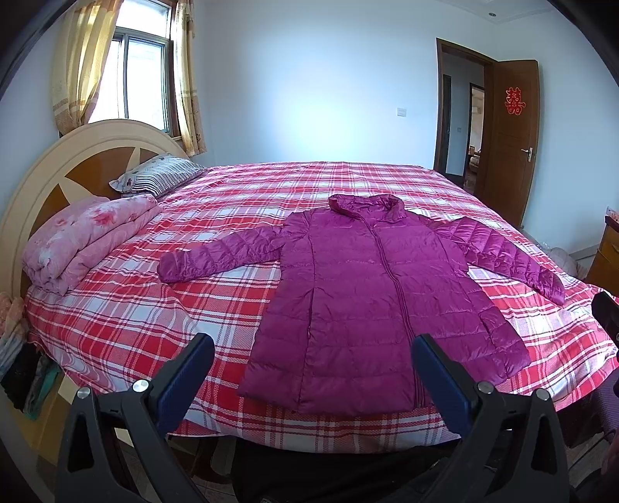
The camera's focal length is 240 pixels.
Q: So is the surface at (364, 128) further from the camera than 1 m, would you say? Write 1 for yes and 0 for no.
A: 1
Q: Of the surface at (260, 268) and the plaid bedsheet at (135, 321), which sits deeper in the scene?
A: The farther one is the surface at (260, 268).
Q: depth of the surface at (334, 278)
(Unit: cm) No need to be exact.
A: Around 42 cm.
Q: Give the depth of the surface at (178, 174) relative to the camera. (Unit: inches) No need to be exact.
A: Around 46 in.
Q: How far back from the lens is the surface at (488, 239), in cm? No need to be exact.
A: It's 47 cm away.
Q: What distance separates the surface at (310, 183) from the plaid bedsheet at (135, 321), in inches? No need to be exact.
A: It's about 34 in.
